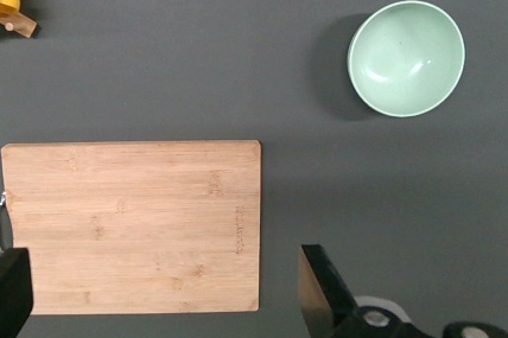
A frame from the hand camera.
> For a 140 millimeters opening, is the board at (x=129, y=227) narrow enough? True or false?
False
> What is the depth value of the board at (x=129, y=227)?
Approx. 605 millimeters
